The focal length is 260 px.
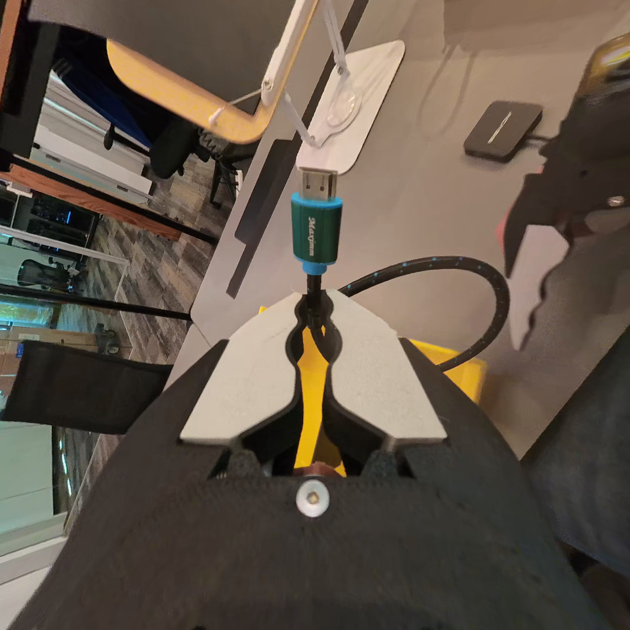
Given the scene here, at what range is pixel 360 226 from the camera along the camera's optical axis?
0.439 meters

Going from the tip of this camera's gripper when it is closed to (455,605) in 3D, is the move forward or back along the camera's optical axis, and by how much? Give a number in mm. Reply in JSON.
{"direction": "back", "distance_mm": 105}

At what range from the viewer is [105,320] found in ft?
12.393

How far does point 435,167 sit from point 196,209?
2665 millimetres

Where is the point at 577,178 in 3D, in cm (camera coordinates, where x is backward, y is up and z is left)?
(-15.9, 8.2, -15.8)

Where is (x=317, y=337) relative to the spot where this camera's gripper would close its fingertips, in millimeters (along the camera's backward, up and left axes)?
(4, -22, -1)

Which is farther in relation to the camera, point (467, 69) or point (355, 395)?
point (467, 69)

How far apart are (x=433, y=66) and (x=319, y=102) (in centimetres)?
23.3

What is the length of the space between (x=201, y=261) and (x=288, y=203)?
6.480ft

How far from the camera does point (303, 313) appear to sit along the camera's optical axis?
114 millimetres

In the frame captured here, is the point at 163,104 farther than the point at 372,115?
No

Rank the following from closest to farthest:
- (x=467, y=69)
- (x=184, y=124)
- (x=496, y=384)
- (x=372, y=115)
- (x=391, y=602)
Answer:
1. (x=391, y=602)
2. (x=496, y=384)
3. (x=467, y=69)
4. (x=372, y=115)
5. (x=184, y=124)

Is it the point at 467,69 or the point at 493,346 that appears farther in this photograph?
the point at 467,69

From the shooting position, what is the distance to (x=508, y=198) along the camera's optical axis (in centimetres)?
30.9

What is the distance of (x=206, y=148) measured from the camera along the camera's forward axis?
1729 mm

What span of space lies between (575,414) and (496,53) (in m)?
0.445

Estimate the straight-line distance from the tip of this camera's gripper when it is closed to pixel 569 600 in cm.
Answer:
12.2

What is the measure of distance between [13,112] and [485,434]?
1.870 meters

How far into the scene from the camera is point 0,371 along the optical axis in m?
2.615

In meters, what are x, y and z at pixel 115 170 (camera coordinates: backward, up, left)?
(-3.177, 1.741, 2.396)

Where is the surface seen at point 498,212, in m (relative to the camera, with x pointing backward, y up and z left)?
(-0.314, 0.122, -0.218)

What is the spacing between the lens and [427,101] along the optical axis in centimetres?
39.5

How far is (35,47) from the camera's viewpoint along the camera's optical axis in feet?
3.423

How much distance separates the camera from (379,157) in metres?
0.436

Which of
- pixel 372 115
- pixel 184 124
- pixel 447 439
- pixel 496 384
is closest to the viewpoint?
pixel 447 439

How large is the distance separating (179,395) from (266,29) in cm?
48.6

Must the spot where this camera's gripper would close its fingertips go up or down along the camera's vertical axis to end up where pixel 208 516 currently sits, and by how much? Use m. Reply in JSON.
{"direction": "down", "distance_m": 0.046}
